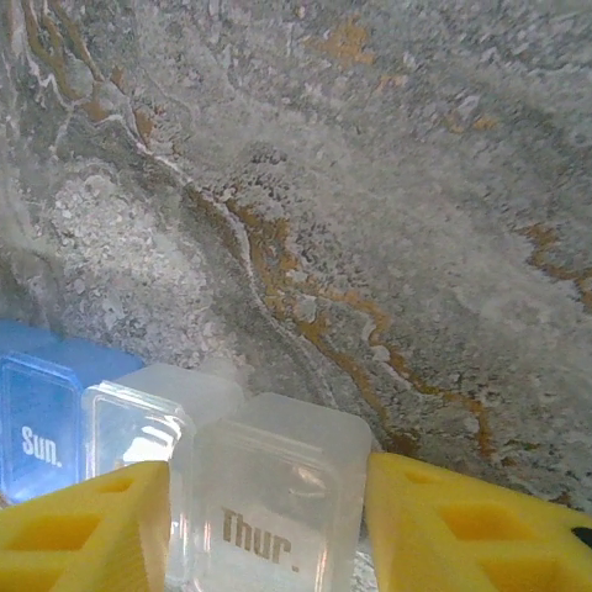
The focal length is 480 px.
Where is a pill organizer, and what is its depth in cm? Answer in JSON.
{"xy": [280, 469], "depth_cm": 8.5}
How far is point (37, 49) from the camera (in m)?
0.12
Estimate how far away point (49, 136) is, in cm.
12.3
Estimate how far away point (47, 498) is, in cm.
7.5
